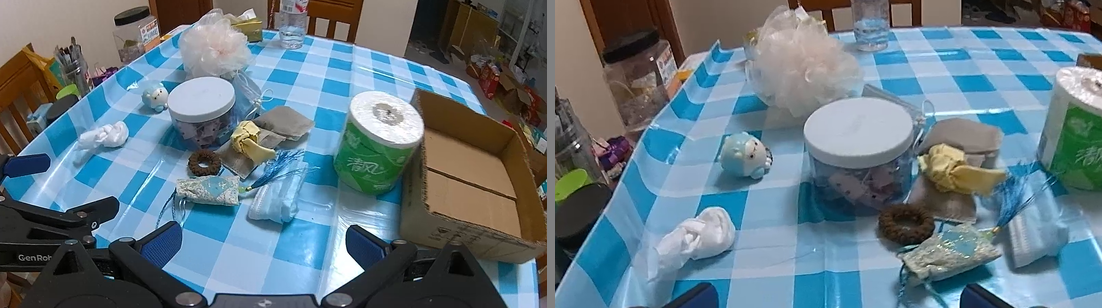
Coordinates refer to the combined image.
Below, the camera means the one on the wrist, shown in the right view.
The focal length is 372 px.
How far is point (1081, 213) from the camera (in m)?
0.31
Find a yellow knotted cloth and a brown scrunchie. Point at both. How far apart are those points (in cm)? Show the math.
Yellow knotted cloth: pixel (956, 168), depth ≈ 31.6 cm
Brown scrunchie: pixel (906, 222), depth ≈ 32.4 cm
Offset in the image plane ≈ 6.5 cm
Depth offset = 32.4 - 31.6 = 0.8 cm
Distance = √(offset in the image plane² + depth offset²) = √(6.5² + 0.8²) = 6.5 cm
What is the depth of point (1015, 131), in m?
0.42
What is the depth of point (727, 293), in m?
0.29
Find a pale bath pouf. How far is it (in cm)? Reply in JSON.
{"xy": [802, 68], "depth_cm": 40.1}
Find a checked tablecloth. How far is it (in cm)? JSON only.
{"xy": [824, 292], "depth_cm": 28.5}
